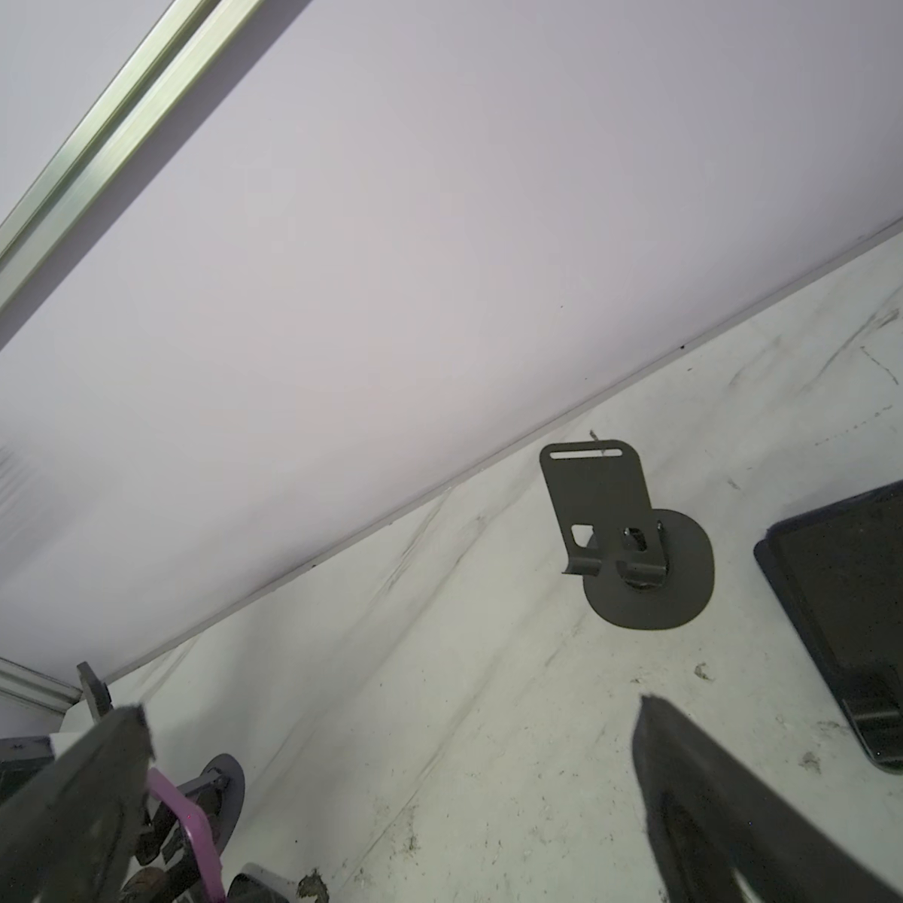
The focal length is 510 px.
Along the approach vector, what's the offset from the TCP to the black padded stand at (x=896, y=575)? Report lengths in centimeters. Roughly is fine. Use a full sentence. The gripper's remaining advance to be level with the black padded stand at (x=896, y=575) is 9 cm.
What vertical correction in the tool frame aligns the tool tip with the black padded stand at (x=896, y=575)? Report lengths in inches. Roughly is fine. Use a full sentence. The TCP, moving up or down in the end effector's frame to center on the black padded stand at (x=896, y=575), needs to go 2 in down.
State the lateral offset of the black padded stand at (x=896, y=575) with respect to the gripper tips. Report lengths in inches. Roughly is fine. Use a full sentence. The TCP must translate sideways to align with the black padded stand at (x=896, y=575), by 8 in to the right.
